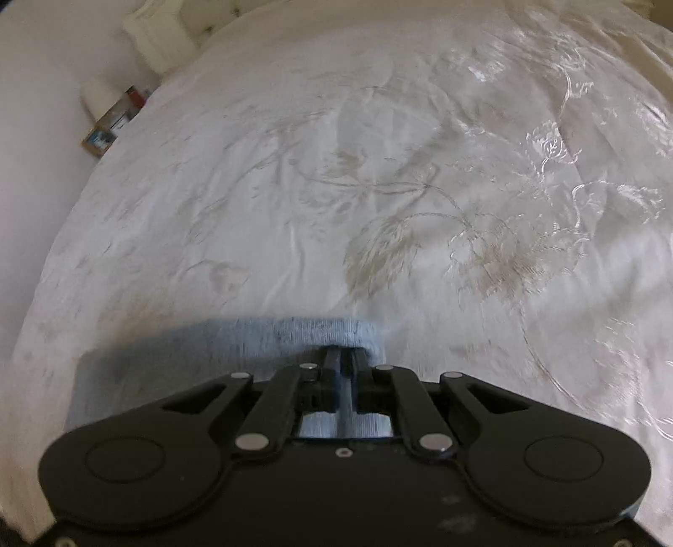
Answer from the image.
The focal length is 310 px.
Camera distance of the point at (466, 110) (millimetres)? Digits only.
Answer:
224
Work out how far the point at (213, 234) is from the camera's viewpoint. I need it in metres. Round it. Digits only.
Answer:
0.26
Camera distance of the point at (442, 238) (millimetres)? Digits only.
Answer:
172
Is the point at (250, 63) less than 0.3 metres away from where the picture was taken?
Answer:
No
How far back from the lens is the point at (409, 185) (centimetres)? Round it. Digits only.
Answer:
20
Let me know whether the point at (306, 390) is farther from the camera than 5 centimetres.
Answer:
Yes
